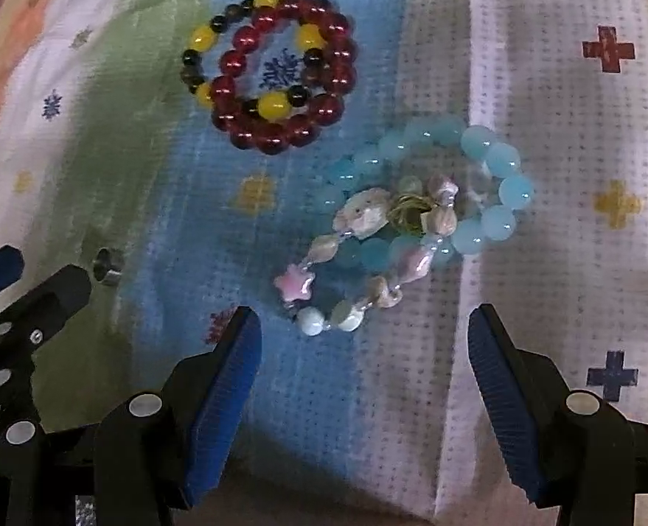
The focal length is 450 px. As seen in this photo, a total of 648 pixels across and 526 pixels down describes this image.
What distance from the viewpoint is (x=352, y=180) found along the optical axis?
0.168m

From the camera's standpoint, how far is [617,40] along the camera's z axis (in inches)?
5.00

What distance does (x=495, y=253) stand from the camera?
0.142m

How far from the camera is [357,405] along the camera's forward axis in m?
0.158

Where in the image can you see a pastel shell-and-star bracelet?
(343,309)

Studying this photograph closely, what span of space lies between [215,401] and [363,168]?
10.9 cm

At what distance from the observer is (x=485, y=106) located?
0.148 metres

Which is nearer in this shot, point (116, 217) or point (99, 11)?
point (116, 217)

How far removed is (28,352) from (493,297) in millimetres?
159

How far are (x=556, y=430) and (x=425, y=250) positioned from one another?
3.52 inches

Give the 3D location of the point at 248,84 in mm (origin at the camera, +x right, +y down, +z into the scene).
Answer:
(-36, -81, 196)

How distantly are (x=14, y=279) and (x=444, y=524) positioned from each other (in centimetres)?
21.8

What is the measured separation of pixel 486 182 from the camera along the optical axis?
5.71 inches

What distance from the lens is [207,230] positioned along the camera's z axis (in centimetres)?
19.5

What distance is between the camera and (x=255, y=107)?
19.3 centimetres

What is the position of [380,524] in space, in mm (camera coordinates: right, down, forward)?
(17, 94, 141)

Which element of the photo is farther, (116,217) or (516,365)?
(116,217)

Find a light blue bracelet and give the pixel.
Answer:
(502, 185)
